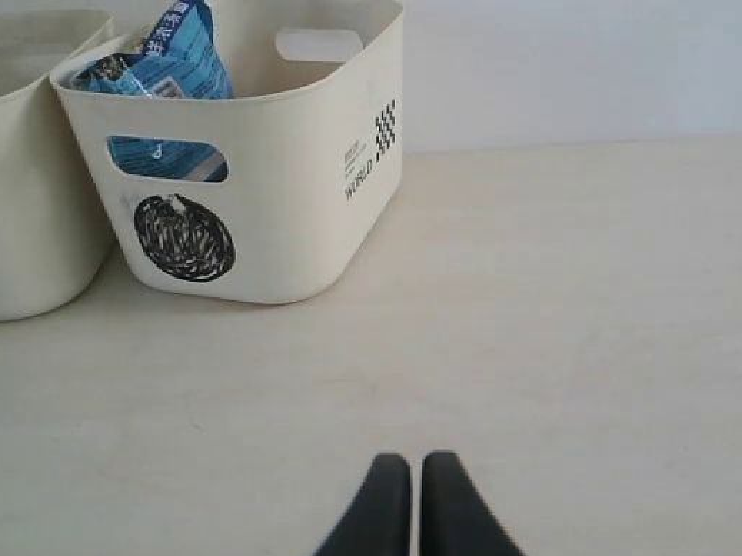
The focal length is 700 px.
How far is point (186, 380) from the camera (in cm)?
41.5
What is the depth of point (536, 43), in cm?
61.6
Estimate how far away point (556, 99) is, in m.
0.647
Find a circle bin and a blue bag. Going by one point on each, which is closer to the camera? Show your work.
Circle bin: at (242, 159), depth: about 39.8 cm
Blue bag: at (162, 59), depth: about 47.0 cm
Comparison: 39.8 < 47.0
Closer: circle bin
